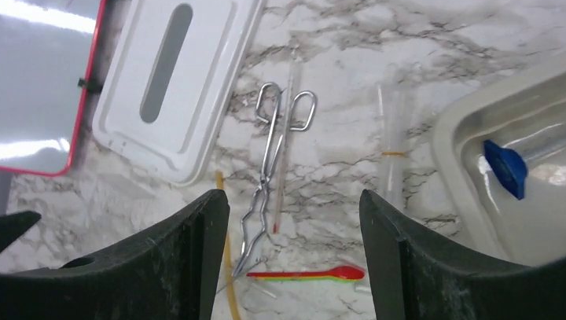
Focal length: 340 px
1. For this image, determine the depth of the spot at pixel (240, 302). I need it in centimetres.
42.6
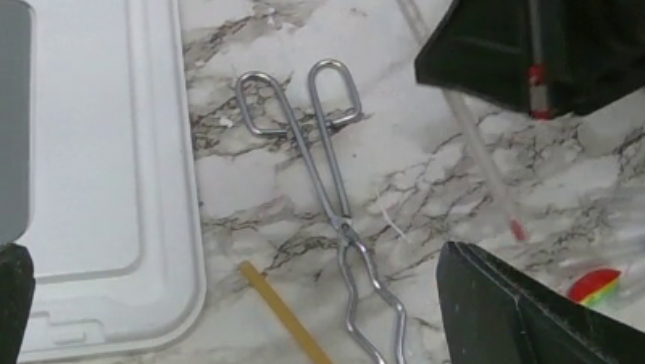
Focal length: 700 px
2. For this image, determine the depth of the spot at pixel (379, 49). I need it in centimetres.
47.4
